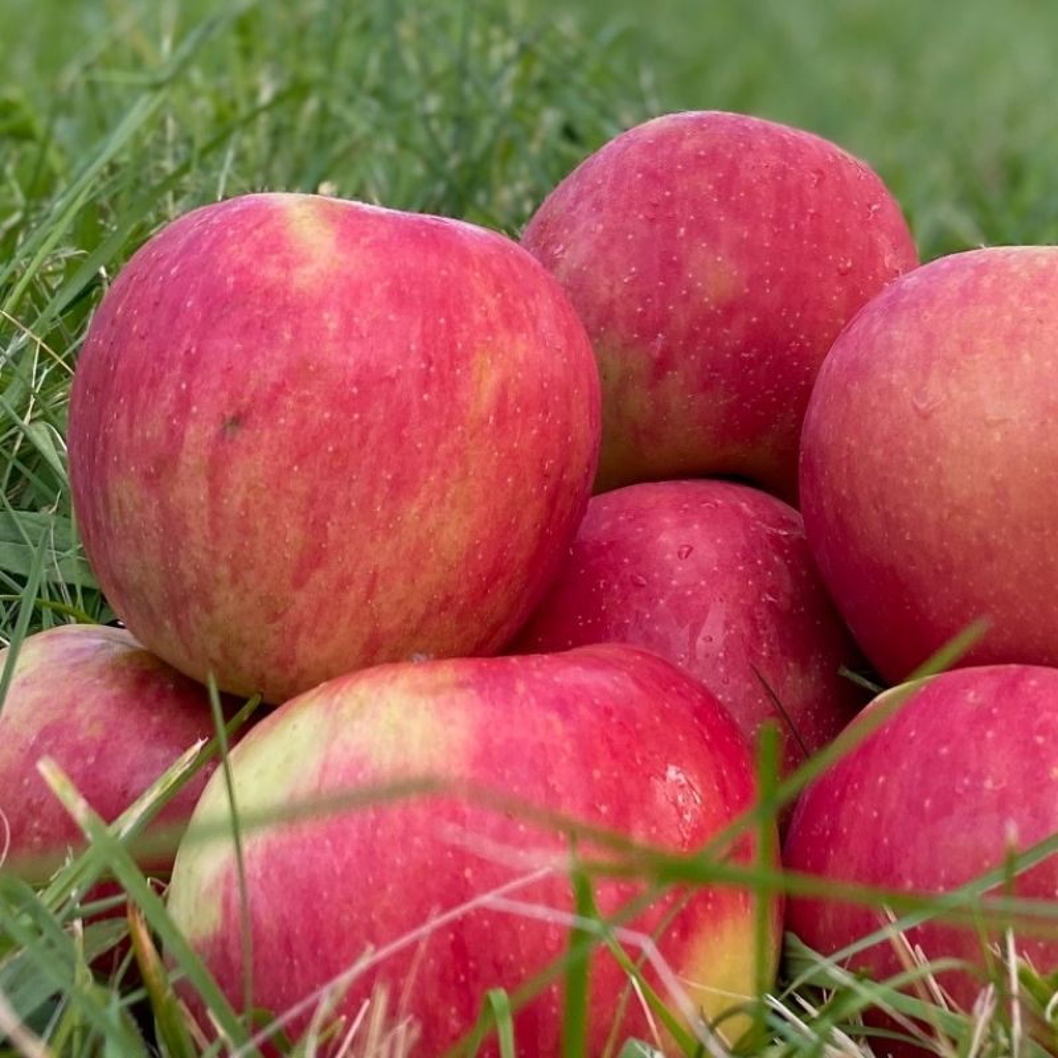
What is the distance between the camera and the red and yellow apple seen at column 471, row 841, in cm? It's about 35.7 cm away.
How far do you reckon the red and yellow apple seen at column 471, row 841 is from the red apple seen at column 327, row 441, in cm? About 6.6 cm apart.
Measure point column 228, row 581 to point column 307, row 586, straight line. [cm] Estimated: 1.1 cm.
